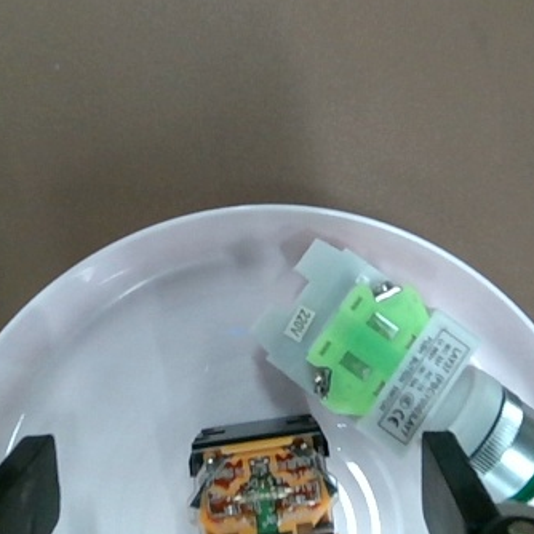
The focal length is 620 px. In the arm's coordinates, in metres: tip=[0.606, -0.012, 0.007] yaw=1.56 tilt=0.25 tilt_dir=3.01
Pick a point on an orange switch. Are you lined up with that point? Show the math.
Orange switch: pixel (263, 491)
Going straight down, the gripper lands at: (239, 443)
Offset right in the picture ~ 0.006 m
Offset up in the picture ~ -0.009 m
Picture right, in the arm's axes = (cos(yaw), sin(yaw)) = (cos(1.56), sin(1.56)) = (0.011, 1.000)
Picture up, in the arm's axes = (-sin(yaw), cos(yaw)) = (-1.000, 0.011)
Move = offset right * picture right + offset up * picture up = 0.006 * (0.011, 1.000) + (-0.009) * (-1.000, 0.011) = (0.009, 0.006) m
New position = tip + move = (0.606, -0.012) + (0.009, 0.006) = (0.615, -0.006) m
Distance to move = sqrt(0.009**2 + 0.006**2) = 0.011 m
Lined up (within 0.02 m)? 0.011 < 0.02, so yes
